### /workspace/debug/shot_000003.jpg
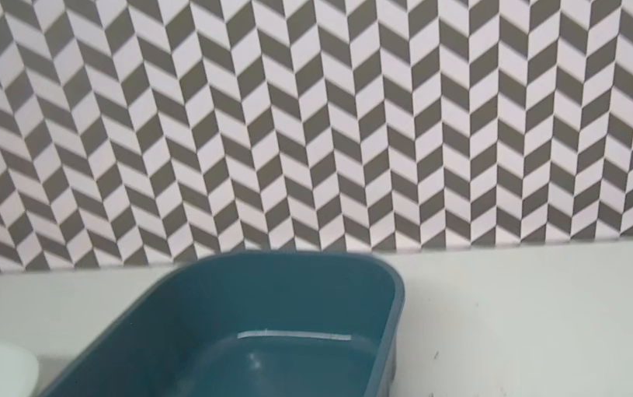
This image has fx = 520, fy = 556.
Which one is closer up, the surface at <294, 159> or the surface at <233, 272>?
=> surface at <233, 272>
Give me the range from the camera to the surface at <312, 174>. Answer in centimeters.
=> 49.4
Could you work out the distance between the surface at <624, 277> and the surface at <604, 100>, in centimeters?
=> 14.8
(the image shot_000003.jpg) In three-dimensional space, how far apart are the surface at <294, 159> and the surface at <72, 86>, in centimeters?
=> 19.8
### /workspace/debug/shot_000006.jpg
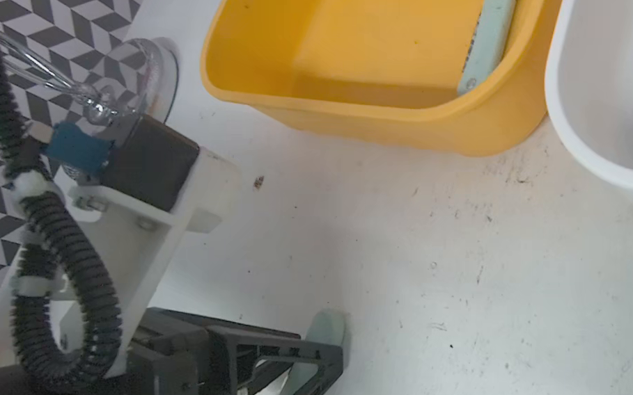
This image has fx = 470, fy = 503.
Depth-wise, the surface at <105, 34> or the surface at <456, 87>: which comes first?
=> surface at <456, 87>
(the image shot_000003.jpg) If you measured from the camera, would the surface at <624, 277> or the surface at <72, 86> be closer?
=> surface at <624, 277>
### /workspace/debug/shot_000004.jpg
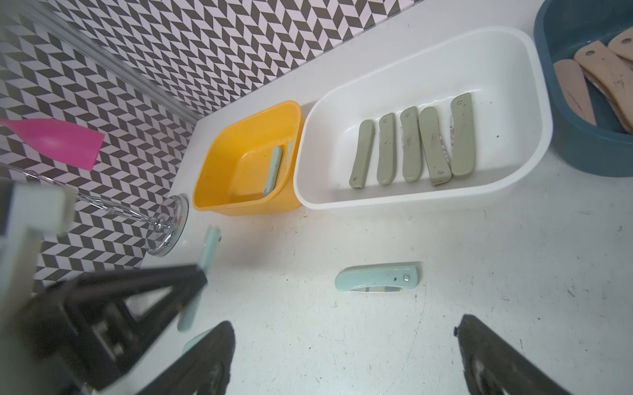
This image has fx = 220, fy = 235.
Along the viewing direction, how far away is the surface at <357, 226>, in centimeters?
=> 27.5
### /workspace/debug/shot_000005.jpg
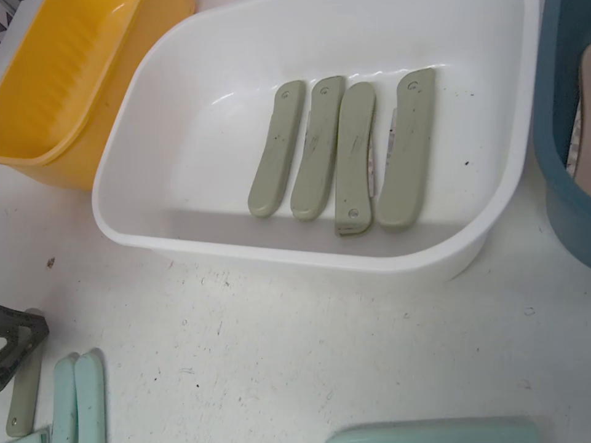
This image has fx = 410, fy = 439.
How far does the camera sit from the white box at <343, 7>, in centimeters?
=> 27.2
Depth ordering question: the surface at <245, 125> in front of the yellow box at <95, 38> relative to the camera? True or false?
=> True
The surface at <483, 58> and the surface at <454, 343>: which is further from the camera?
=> surface at <483, 58>
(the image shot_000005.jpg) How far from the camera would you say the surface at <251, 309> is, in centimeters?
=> 25.9
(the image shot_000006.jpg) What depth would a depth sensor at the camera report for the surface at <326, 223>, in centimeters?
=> 31.9
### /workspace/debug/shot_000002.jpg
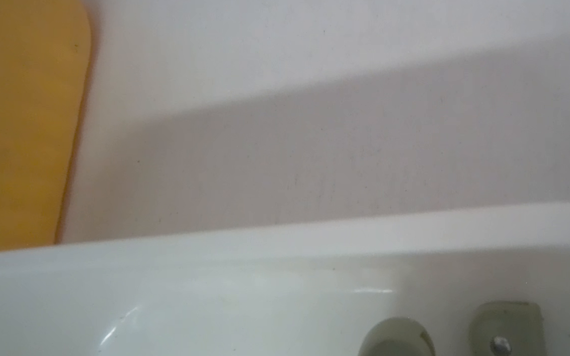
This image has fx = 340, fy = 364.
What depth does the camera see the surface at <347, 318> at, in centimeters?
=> 11.3
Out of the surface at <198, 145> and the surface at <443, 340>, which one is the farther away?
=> surface at <198, 145>
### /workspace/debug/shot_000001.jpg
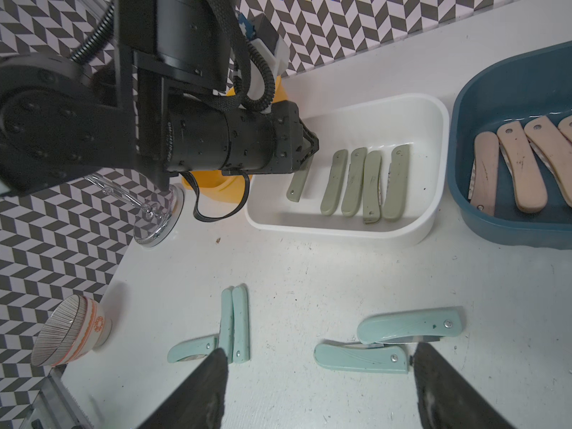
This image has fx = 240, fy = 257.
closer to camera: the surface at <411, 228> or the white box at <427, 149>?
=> surface at <411, 228>
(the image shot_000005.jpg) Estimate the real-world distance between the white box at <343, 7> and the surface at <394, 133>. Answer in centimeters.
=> 7.8
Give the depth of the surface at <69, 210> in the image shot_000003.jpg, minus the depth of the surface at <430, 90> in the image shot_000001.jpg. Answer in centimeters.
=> 20.1
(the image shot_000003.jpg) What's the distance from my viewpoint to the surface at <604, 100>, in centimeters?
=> 43.5
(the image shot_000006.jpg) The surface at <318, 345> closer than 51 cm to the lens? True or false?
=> True
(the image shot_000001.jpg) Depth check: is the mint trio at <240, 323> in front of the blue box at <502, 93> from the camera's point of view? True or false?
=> False
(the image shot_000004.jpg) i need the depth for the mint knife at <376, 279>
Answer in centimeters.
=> 24.1
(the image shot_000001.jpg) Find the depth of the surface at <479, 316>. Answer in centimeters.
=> 20.0
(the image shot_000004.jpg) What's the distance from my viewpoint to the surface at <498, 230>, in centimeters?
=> 20.4
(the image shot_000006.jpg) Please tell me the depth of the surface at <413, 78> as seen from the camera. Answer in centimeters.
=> 30.9
